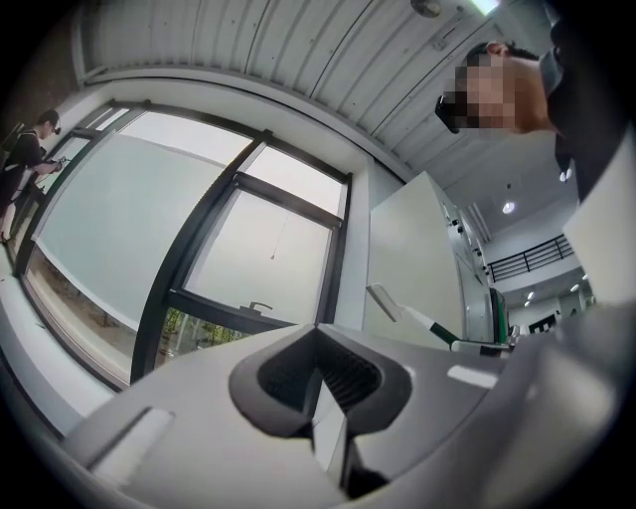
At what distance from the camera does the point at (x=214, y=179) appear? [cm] roughly 85 centimeters
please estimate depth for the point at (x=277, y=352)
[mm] roughly 65 millimeters
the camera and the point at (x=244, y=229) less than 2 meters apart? yes
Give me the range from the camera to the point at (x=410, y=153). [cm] roughly 132 centimeters
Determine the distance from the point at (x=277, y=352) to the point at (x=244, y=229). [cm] roughly 93 centimeters
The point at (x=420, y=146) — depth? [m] roughly 1.21 meters
